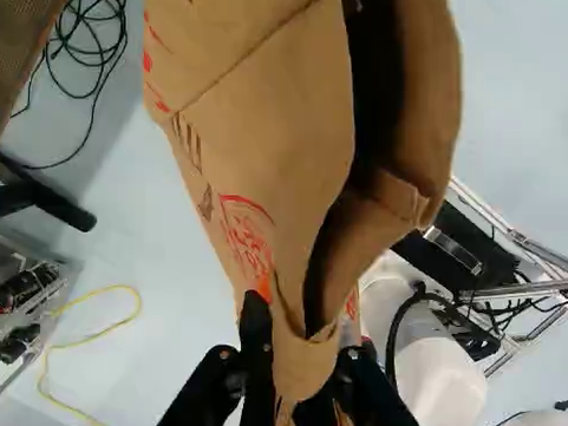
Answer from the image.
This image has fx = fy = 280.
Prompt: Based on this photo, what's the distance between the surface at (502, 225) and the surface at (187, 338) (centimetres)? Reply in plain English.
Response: The vector from the surface at (502, 225) to the surface at (187, 338) has a length of 128.2 cm.

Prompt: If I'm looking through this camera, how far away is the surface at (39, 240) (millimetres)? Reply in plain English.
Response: The range from the camera to the surface at (39, 240) is 1121 mm.

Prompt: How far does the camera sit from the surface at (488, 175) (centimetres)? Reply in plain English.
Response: In this image, the depth of the surface at (488, 175) is roughly 109.0 cm.

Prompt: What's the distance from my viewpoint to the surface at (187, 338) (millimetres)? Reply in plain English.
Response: The estimated depth of the surface at (187, 338) from the camera is 1282 mm.

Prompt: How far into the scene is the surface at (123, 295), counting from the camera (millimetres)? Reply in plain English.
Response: The surface at (123, 295) appears at a camera distance of 1204 mm.

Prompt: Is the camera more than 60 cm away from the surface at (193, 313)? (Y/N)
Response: Y.

